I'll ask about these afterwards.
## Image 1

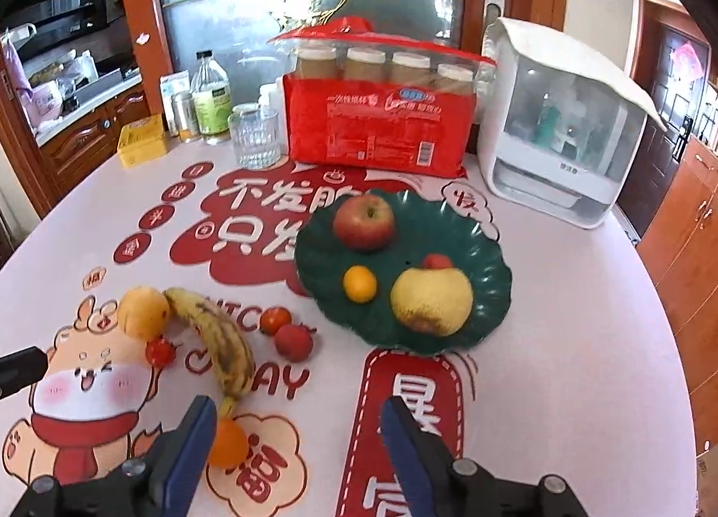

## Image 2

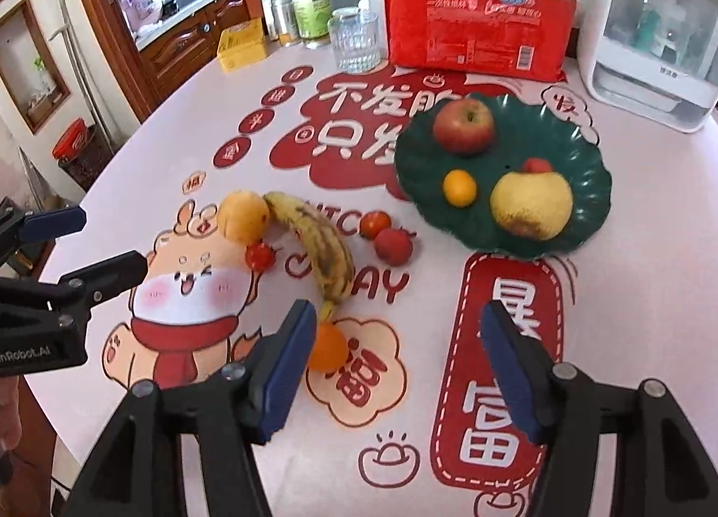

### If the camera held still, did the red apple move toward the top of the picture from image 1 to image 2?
yes

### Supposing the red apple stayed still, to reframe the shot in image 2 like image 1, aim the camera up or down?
up

